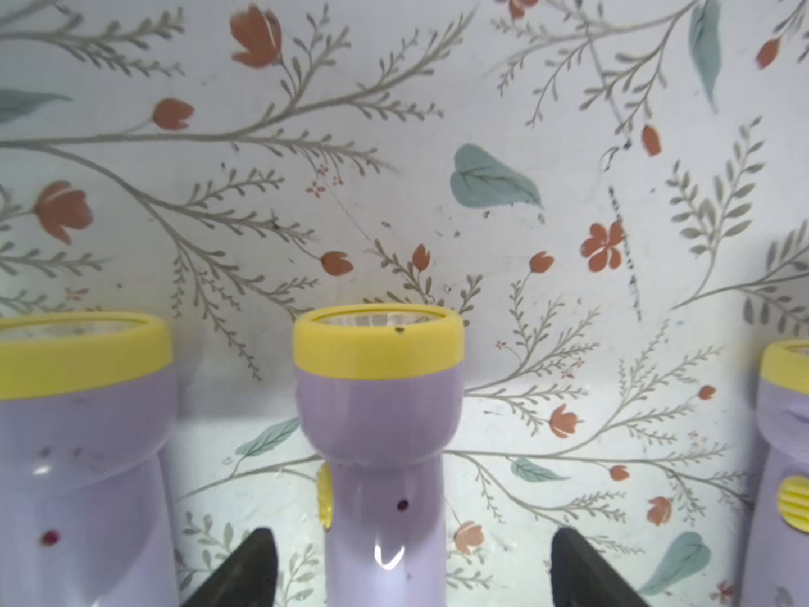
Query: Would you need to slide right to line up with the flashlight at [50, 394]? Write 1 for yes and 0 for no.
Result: 0
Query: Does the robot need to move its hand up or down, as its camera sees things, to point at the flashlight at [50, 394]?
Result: up
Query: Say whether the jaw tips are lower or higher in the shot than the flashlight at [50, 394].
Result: lower
